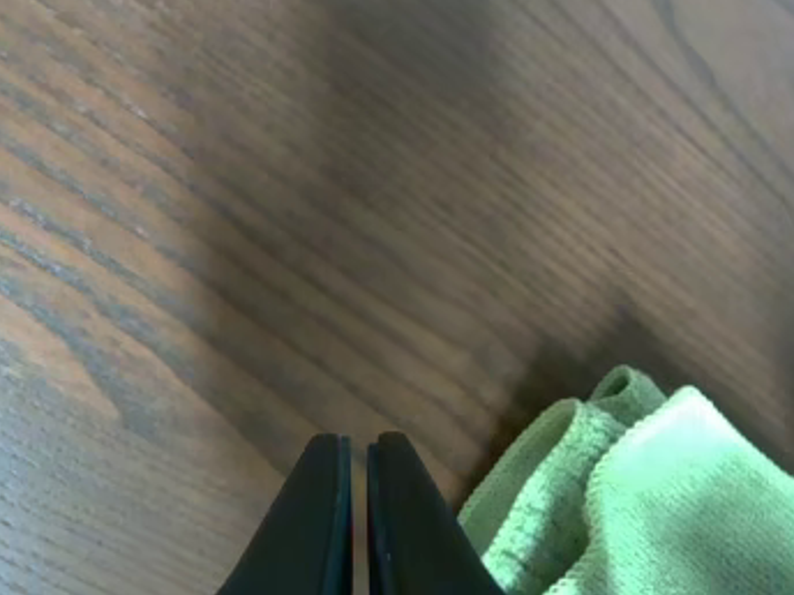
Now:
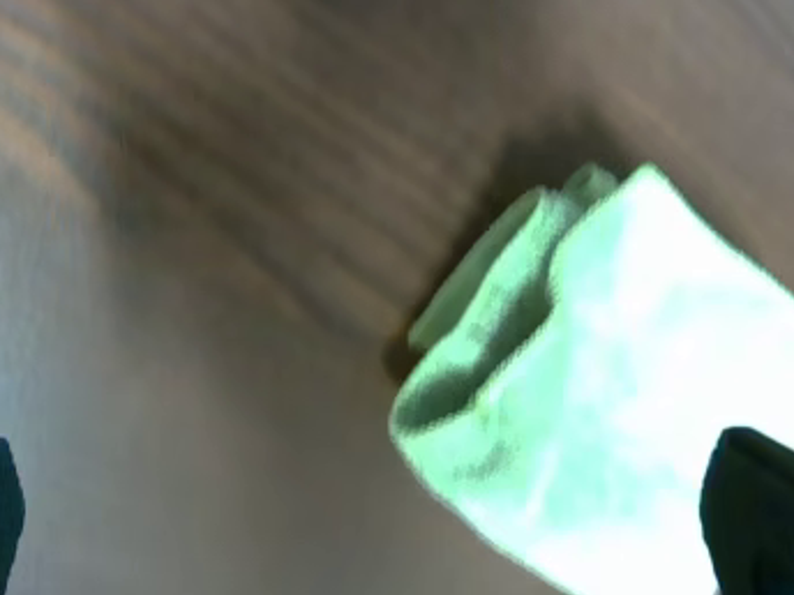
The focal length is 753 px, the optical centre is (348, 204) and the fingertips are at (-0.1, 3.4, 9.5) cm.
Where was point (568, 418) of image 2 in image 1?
out of view
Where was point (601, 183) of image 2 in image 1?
[639, 390]
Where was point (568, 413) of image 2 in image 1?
out of view
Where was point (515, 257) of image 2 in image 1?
[550, 475]
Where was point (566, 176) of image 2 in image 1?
[600, 377]
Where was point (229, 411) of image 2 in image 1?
out of view
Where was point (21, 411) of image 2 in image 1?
out of view
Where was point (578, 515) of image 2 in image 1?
out of view
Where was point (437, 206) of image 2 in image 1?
[467, 404]
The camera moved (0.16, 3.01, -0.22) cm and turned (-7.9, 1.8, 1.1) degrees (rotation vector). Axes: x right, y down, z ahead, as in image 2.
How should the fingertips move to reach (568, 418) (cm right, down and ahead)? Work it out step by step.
Same point in image 1: out of view, so can't triangulate
Depth by eye ≈ 22.5 cm
Right of the camera = (x − centre x) × depth / focal length = (568 − 348) × 22.5 / 753 = 6.6 cm
Down from the camera = (y − centre y) × depth / focal length = (418 − 204) × 22.5 / 753 = 6.4 cm
Offset = (right, down, depth) − fingertips = (6.6, 6.4, 22.5) − (-0.1, 3.4, 9.5) = (6.7, 3.0, 13.0) cm
Between the fingers? no
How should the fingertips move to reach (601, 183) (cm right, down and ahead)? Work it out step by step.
Same point in image 1: (639, 390)
Lens distortion: small
Without the rotation = (639, 390) rotated by (7.9, -1.8, -1.1) degrees = (608, 276)
Parallax in y = 276 − 183 = 93 px
Pixels from centre = 276 − 204 = 72 px
Depth = (focal length × move down − pixels from centre × move ahead) / parallax = (753 × 3.01 − 72 × (-0.22)) / 93 = (2266.53 − (-15.84)) / 93 = 2282.37 / 93 = 24.5 cm
Right of the camera = (x − centre x) × depth / focal length = (601 − 348) × 24.5 / 753 = 8.2 cm
Down from the camera = (y − centre y) × depth / focal length = (183 − 204) × 24.5 / 753 = -0.7 cm
Offset = (right, down, depth) − fingertips = (8.2, -0.7, 24.5) − (-0.1, 3.4, 9.5) = (8.3, -4.1, 15.0) cm
Between the fingers? no
